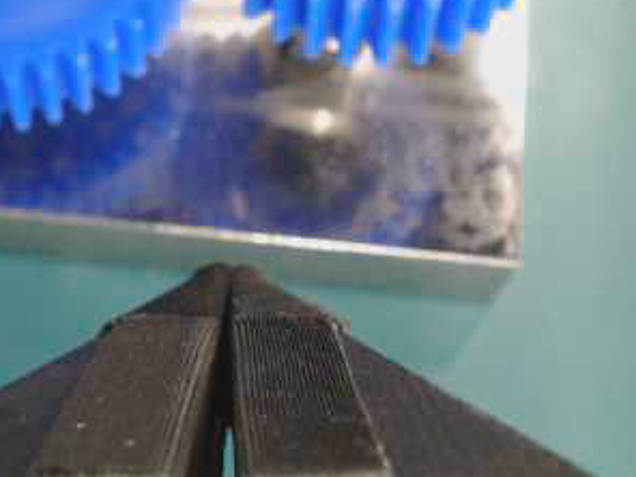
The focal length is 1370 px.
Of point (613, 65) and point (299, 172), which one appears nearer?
point (299, 172)

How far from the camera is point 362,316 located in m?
0.297

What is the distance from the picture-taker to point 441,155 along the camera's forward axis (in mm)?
291

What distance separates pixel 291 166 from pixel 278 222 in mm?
13

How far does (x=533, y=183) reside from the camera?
31.3 cm

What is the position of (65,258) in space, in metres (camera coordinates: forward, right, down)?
(0.296, -0.055, 0.004)

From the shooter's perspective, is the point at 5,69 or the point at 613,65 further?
the point at 613,65

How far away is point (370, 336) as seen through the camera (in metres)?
0.296

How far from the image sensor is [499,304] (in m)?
0.302

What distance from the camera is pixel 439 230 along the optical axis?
285mm

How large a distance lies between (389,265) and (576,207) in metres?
0.052

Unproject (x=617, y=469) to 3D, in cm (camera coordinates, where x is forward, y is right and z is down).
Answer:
(29.2, 6.3, 4.9)

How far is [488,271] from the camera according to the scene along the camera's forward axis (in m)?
0.287

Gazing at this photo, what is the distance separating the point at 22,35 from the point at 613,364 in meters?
0.145

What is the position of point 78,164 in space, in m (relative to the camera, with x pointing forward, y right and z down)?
(0.283, -0.050, -0.015)

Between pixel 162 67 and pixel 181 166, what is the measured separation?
0.023m

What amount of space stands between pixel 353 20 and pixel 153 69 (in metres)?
0.078

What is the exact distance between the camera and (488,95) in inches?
11.70

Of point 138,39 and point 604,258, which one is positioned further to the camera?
point 604,258

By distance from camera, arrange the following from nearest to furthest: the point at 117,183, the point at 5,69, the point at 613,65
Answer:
1. the point at 5,69
2. the point at 117,183
3. the point at 613,65

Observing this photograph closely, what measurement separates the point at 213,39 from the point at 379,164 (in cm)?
4.5

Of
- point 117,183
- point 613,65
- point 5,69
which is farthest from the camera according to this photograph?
point 613,65

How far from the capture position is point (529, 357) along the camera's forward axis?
0.979 feet
